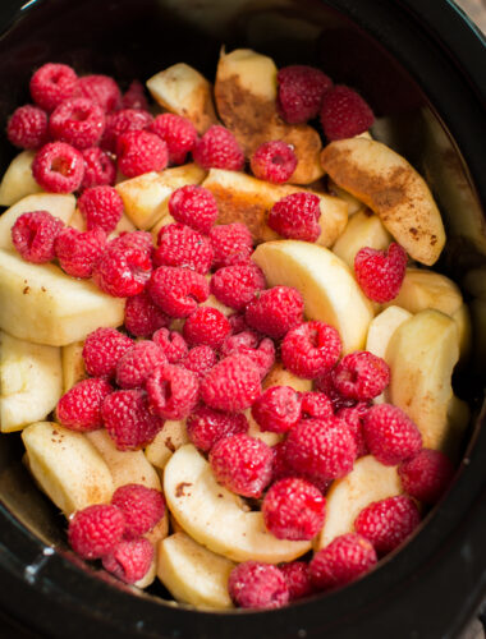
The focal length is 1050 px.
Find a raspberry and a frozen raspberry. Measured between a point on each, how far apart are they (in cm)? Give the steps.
Raspberry: pixel (388, 523), depth ≈ 36.1 cm
Frozen raspberry: pixel (342, 561), depth ≈ 34.8 cm
Offset across the image ≈ 2.0 cm
Depth offset = 36.1 − 34.8 = 1.3 cm
Straight-line distance = √(offset across the image² + depth offset²) = √(2.0² + 1.3²) = 2.4 cm
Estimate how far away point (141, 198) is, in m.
0.423
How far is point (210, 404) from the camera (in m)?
0.378
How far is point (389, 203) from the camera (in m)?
0.420
